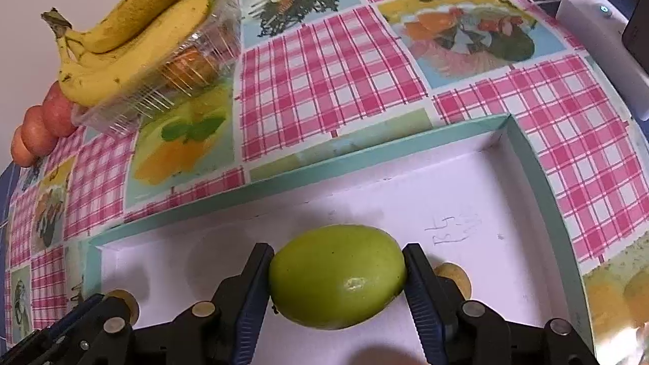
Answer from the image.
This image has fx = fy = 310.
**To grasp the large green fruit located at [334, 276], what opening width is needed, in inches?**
Roughly 1.9 in

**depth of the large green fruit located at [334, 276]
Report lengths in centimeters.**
Roughly 9.6 cm

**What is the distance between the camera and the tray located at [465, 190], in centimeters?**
Roughly 14.9 cm

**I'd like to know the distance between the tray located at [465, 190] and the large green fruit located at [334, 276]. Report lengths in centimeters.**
Roughly 8.9 cm

